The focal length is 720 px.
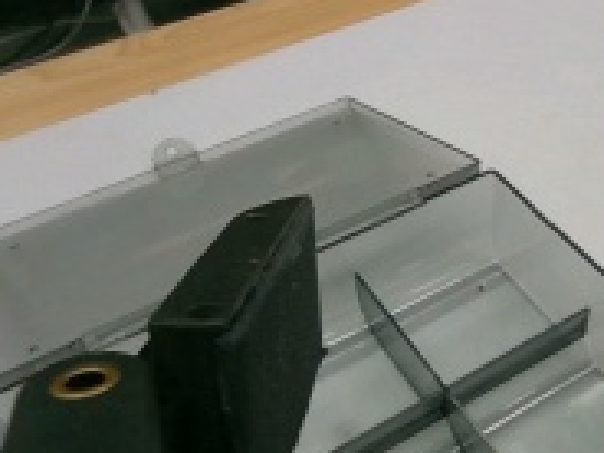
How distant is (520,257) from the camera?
0.869 feet

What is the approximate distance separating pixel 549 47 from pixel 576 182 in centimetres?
12.0

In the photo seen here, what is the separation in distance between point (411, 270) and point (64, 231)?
15.8 cm

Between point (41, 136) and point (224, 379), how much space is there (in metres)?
0.353

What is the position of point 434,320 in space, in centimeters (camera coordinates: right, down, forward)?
(5.2, 3.6, 27.1)

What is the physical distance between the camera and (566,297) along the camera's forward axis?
24.3 cm

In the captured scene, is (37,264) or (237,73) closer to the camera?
(37,264)

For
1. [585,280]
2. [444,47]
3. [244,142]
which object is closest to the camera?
[585,280]

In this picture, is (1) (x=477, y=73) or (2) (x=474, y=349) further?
(1) (x=477, y=73)

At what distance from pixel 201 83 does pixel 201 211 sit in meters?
0.110

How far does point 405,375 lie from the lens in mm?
255

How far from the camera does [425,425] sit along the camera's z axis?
0.236 m

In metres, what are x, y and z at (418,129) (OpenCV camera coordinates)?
(0.060, -0.049, 0.365)

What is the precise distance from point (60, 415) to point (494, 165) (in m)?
0.292

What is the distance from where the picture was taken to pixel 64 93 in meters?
0.460

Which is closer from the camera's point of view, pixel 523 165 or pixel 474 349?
pixel 474 349

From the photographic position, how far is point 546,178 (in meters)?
0.325

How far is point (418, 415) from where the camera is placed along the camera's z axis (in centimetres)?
23.7

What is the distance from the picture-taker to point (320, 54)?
0.427m

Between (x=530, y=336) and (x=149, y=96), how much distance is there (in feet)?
0.836

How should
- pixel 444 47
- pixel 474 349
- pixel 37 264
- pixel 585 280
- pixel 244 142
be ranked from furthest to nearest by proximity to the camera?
pixel 444 47 → pixel 244 142 → pixel 37 264 → pixel 474 349 → pixel 585 280

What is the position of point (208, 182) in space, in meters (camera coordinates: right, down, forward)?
(-0.041, -0.020, 0.354)

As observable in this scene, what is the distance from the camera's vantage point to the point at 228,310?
81mm
